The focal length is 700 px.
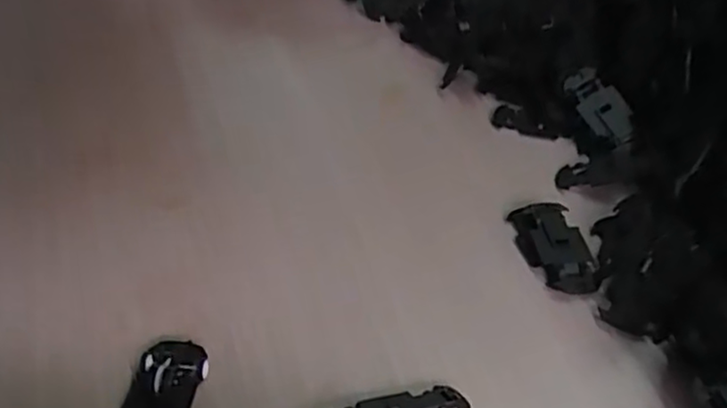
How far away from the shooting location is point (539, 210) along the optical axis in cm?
40.6

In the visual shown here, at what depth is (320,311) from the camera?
0.360m

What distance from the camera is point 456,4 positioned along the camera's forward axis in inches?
22.81

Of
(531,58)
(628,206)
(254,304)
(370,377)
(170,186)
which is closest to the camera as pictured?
(370,377)

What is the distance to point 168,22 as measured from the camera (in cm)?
70.9

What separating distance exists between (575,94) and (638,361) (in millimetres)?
197

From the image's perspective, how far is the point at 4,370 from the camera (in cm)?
33.8

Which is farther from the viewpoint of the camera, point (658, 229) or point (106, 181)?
point (106, 181)

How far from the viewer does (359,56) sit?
1.966 ft

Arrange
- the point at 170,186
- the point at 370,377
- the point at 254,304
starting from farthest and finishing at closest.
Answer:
the point at 170,186
the point at 254,304
the point at 370,377

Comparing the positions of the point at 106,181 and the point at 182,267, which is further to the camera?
the point at 106,181

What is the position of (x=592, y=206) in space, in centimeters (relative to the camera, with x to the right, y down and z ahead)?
(13.8, 0.1, 42.5)

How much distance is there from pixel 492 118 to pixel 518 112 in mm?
19

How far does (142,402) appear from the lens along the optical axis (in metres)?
0.314

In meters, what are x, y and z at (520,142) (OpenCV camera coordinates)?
(0.106, -0.042, 0.477)

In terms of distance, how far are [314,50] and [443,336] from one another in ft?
1.152

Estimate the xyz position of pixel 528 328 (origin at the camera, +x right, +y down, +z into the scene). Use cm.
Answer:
(8.4, 6.3, 35.7)

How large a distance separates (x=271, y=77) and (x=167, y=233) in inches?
11.34

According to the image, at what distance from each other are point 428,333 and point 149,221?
0.188m

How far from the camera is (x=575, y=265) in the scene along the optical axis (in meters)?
0.380

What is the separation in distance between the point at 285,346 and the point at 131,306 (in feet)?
0.288

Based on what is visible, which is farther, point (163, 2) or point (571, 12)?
point (163, 2)

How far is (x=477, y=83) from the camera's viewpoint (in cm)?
51.9
